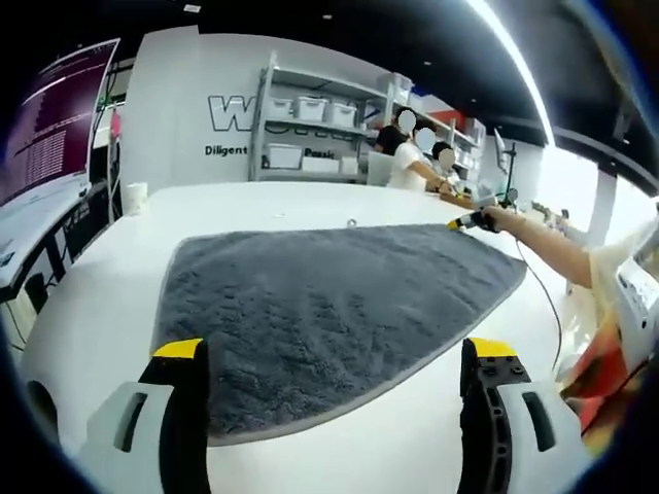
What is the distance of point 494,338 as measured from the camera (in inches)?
7.49

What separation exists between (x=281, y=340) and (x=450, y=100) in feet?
17.12

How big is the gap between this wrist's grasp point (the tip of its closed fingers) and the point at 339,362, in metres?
0.06

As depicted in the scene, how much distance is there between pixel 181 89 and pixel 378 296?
9.332 ft

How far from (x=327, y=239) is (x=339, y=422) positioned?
31.9 centimetres

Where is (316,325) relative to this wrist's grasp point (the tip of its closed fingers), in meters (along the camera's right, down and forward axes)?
(-0.014, 0.026, 0.077)

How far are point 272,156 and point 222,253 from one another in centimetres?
216.0

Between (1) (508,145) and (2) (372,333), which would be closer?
(2) (372,333)

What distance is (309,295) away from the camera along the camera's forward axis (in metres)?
0.24

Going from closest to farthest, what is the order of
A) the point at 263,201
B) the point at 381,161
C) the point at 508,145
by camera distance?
1. the point at 263,201
2. the point at 381,161
3. the point at 508,145

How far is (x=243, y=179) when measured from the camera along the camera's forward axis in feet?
8.00

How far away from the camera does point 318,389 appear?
0.448 feet

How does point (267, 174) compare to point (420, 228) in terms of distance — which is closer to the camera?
point (420, 228)

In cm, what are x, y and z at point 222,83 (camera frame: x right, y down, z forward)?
(-130.8, -191.6, 177.9)

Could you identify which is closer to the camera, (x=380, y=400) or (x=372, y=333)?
(x=380, y=400)

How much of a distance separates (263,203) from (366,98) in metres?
2.71

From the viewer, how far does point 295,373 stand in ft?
0.48

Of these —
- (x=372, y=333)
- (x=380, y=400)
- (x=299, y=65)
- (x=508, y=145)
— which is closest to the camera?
(x=380, y=400)

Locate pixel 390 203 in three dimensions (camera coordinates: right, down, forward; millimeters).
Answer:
(234, -179, 869)

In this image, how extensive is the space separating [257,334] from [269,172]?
7.155 ft

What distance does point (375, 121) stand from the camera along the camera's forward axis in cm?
291.1

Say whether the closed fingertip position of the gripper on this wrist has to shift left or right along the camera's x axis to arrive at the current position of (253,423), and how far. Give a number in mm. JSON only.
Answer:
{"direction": "left", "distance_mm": 50}

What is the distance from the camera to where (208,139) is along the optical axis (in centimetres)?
201.5

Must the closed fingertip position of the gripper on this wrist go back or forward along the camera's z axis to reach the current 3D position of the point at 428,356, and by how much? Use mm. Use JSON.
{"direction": "forward", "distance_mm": 49}

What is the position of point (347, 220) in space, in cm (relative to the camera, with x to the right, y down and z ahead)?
(3.3, -6.4, 53.6)

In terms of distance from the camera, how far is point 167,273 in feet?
0.76

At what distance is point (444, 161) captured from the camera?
200.4 centimetres
